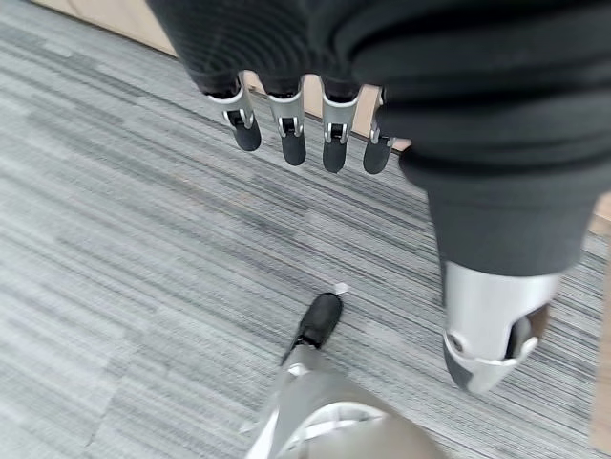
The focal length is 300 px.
**Question:** which is deeper the surface at (458, 281) or the surface at (311, 260)
**Answer:** The surface at (311, 260)

**Question:** Find the distance between the surface at (191, 376) and the camera.
**Answer:** 626 mm

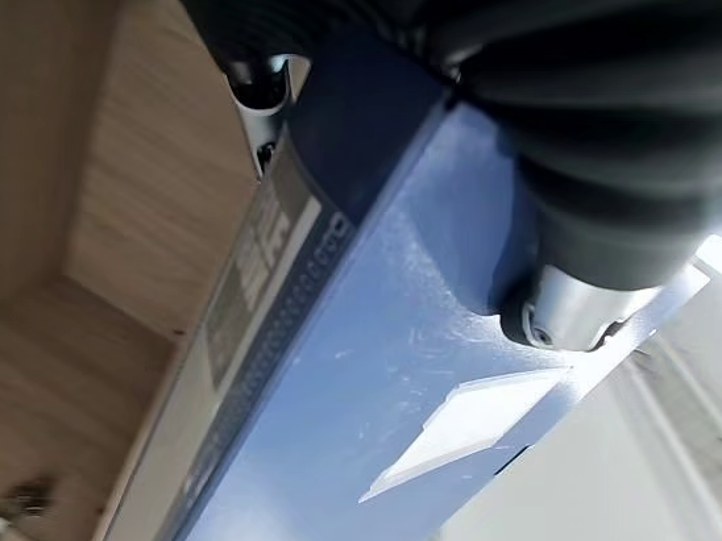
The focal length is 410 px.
**Question:** which is deeper the surface at (373, 528) or the surface at (548, 324)
**Answer:** The surface at (373, 528)

**Question:** Find the distance between the surface at (210, 492) and the camera.
**Answer:** 106 mm

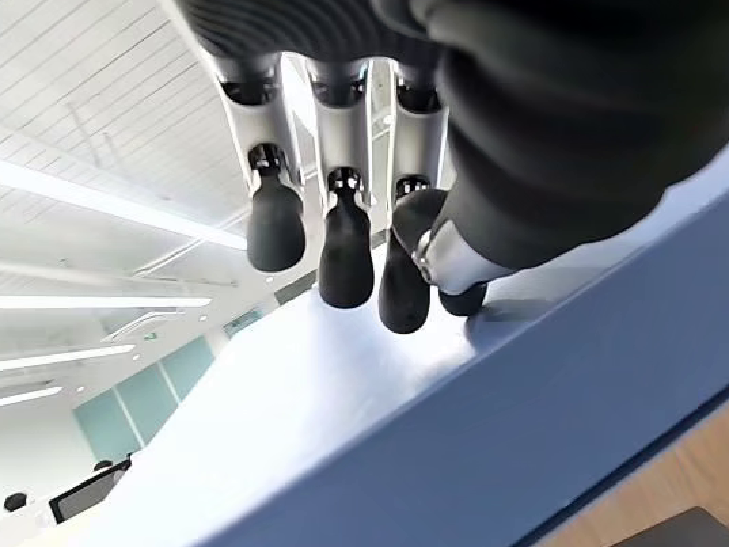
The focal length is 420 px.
**Question:** which is deeper the surface at (164, 473) or the surface at (356, 86)
**Answer:** The surface at (164, 473)

**Question:** Find the distance between the surface at (274, 56) and the camera.
**Answer:** 116 mm

